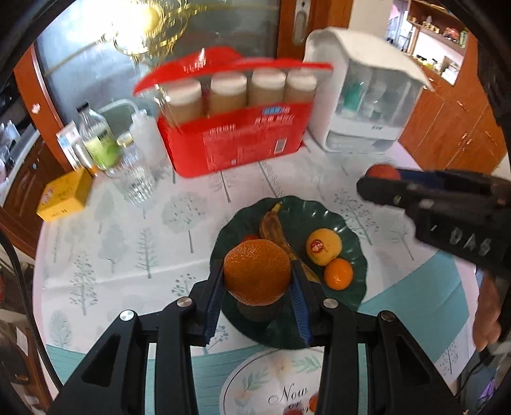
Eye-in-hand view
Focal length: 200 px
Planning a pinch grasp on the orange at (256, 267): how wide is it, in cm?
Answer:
4 cm
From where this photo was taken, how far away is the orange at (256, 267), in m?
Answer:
0.10 m
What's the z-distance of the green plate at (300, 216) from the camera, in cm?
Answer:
33 cm
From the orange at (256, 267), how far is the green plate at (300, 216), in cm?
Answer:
24 cm
